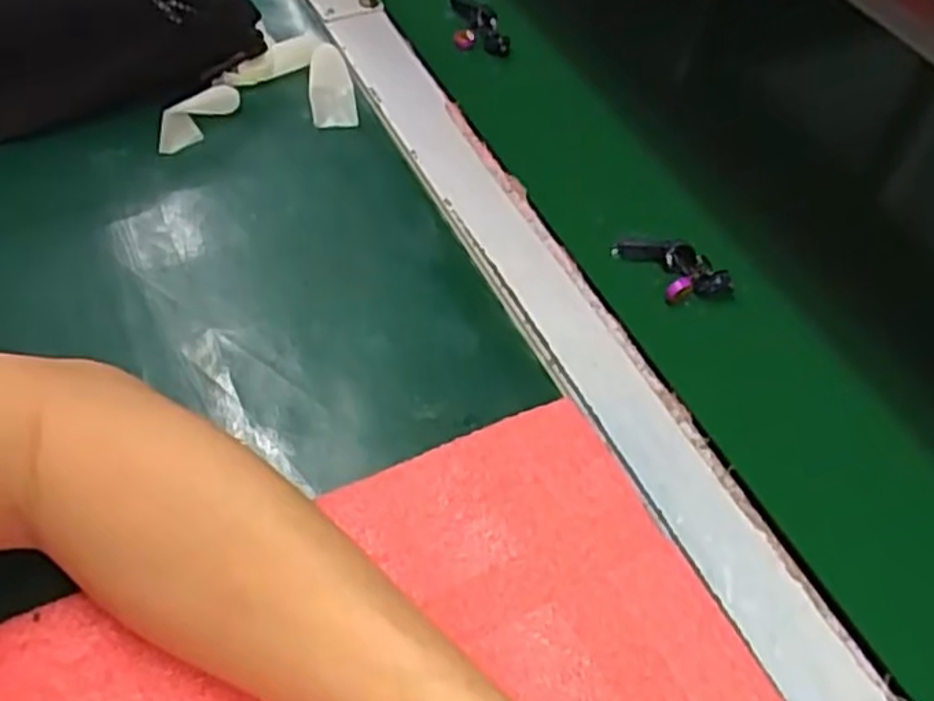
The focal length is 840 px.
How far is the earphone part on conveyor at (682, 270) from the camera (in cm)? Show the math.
Edges: (611, 248), (732, 292)
Real size ≈ 6.0 cm
Apparent size = √((732 − 611)² + (292 − 248)²) = 129 px
Distance = focal length × real size / apparent size = 840 × 6.0 / 129 = 39.1 cm
